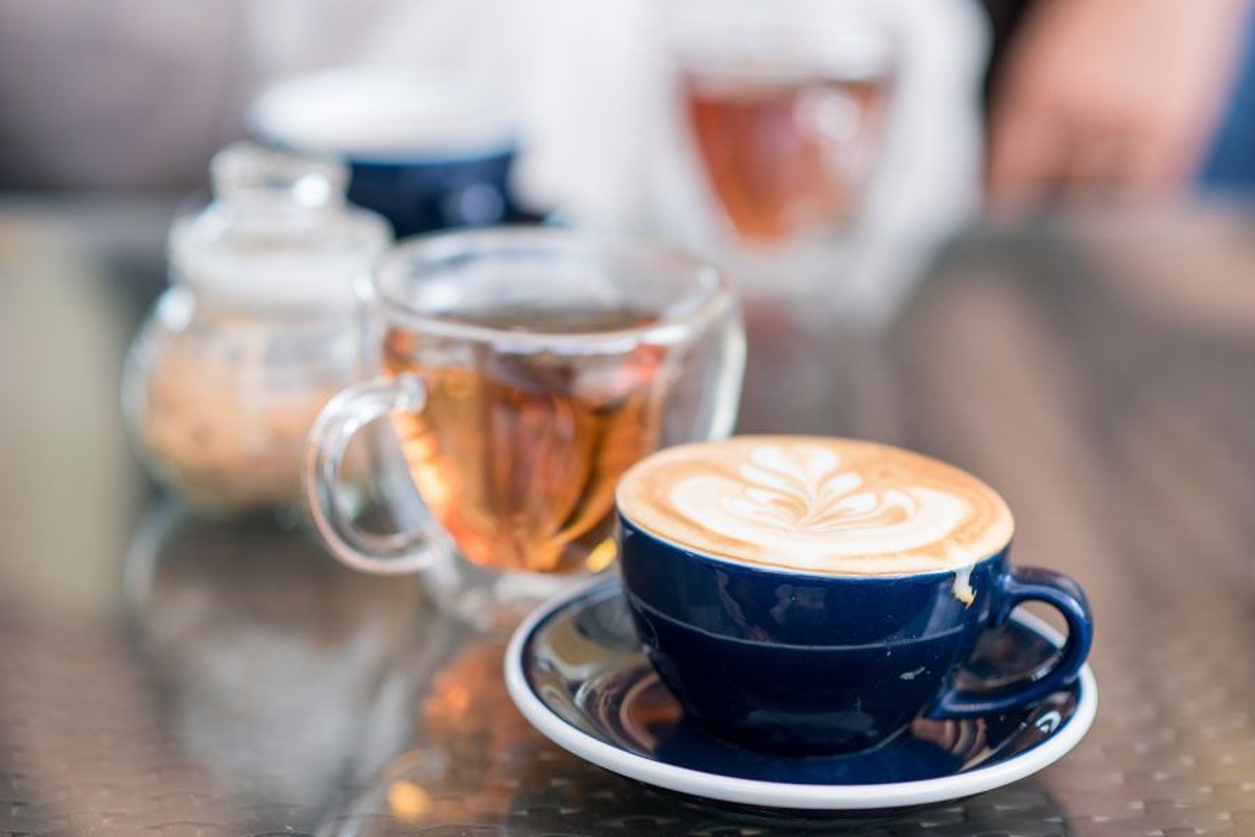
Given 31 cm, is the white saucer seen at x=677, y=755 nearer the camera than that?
No
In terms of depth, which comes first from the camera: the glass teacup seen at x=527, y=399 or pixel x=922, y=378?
glass teacup seen at x=527, y=399
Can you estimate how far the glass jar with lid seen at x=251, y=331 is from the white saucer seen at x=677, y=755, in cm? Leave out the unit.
22.7
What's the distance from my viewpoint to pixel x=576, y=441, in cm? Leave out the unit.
70.1
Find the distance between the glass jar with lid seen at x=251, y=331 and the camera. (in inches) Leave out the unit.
30.6
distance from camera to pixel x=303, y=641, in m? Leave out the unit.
0.712
